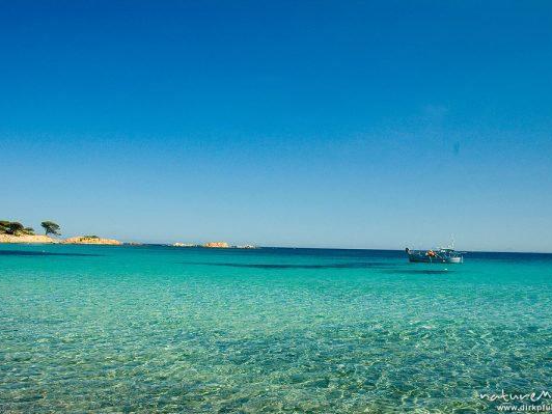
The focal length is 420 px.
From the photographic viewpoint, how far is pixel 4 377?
379 inches

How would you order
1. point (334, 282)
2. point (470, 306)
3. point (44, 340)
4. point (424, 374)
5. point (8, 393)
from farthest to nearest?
point (334, 282) → point (470, 306) → point (44, 340) → point (424, 374) → point (8, 393)

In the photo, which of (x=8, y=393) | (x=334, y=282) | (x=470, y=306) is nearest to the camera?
(x=8, y=393)

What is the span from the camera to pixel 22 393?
8649 mm

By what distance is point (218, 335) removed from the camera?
1459 cm

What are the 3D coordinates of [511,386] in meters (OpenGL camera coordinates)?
(5.57, -4.26, -9.82)

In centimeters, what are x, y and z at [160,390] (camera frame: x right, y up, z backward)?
(-253, -402, -910)

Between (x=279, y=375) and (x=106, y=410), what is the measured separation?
4.12 metres

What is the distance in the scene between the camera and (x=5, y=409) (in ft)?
25.7

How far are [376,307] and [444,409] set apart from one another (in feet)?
44.3

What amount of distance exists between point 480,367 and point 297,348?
5215 millimetres

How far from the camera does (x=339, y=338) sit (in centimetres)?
1442

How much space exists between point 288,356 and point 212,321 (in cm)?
594

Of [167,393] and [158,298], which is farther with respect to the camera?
[158,298]

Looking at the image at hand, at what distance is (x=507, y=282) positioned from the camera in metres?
39.8

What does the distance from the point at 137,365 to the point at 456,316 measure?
14.7m

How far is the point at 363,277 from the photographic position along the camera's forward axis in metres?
43.6

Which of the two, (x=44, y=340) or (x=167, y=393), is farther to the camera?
(x=44, y=340)

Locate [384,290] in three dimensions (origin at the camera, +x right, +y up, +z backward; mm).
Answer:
(8094, -6213, -30988)

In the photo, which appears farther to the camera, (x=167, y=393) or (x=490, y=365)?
(x=490, y=365)

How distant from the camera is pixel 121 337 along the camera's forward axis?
13.9m

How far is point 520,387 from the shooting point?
9.77 m

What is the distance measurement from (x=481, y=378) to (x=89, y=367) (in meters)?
9.87
